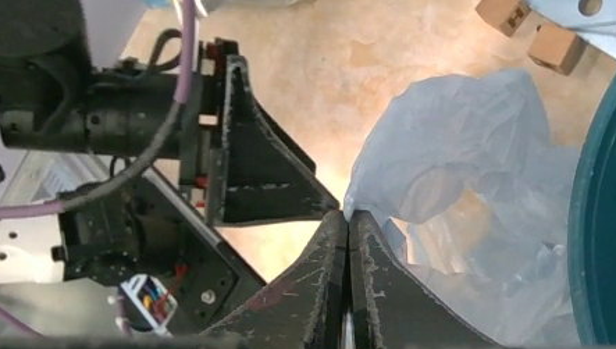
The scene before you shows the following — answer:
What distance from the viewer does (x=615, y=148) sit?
212 millimetres

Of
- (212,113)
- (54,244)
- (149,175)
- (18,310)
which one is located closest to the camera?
(212,113)

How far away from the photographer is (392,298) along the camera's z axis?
90 millimetres

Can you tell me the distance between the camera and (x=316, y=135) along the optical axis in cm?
61.1

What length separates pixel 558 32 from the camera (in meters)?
0.456

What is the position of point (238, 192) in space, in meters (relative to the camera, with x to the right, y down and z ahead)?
(-0.041, 0.010, 0.368)

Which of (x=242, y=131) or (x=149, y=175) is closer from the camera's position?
(x=242, y=131)

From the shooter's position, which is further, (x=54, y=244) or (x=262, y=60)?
(x=262, y=60)

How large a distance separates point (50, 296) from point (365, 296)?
2.592 feet

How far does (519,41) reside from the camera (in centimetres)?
50.4

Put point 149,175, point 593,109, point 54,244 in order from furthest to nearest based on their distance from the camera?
point 149,175
point 54,244
point 593,109

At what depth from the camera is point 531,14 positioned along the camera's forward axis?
498 millimetres

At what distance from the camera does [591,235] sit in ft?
0.676

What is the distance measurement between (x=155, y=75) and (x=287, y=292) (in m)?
0.309

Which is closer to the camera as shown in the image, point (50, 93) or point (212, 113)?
point (50, 93)

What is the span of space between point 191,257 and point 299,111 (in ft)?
0.646

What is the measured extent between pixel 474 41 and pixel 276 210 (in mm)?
267

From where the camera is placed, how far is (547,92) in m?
0.485

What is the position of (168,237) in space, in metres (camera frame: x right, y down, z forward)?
(-0.145, 0.065, 0.659)

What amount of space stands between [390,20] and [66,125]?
1.095ft

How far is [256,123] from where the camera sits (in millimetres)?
353

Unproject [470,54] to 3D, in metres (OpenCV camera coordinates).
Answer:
(0.148, -0.108, 0.528)

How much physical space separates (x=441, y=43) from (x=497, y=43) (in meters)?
0.053
